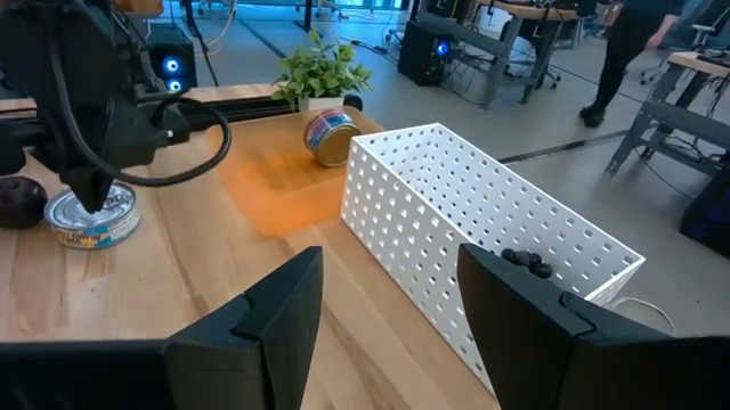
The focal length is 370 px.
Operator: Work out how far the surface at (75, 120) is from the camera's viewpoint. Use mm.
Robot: 284 millimetres
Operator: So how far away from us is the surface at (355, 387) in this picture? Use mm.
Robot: 322 millimetres
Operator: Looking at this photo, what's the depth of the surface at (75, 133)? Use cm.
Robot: 26.2 centimetres
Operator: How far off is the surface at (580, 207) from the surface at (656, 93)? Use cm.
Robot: 95.2 centimetres
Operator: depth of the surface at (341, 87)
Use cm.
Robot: 61.9 centimetres
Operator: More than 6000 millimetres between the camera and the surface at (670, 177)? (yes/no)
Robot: no
